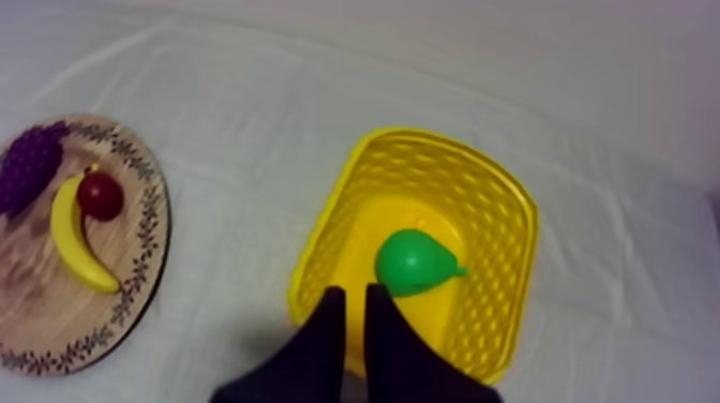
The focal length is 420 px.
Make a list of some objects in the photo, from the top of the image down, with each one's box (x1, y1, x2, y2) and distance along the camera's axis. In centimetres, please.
- round wooden plate: [0, 115, 170, 376], 30.9 cm
- purple toy grapes: [0, 121, 70, 215], 33.5 cm
- yellow plastic basket: [288, 128, 538, 384], 42.2 cm
- red toy cherry: [77, 170, 124, 222], 34.1 cm
- yellow toy banana: [50, 174, 119, 293], 32.9 cm
- green toy pear: [376, 229, 467, 297], 37.6 cm

